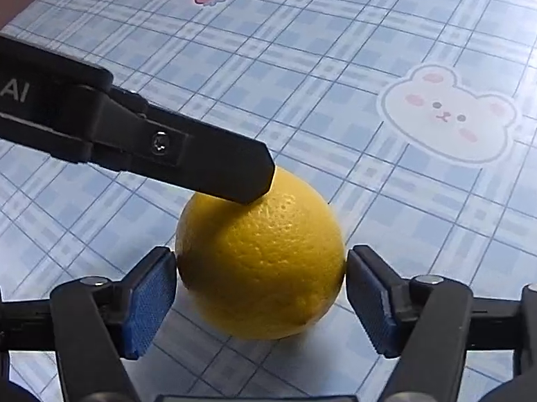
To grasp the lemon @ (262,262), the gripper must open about 44 millimetres.
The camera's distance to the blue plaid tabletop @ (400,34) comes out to 268 millimetres.
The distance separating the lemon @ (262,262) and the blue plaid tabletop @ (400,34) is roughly 182 millimetres.
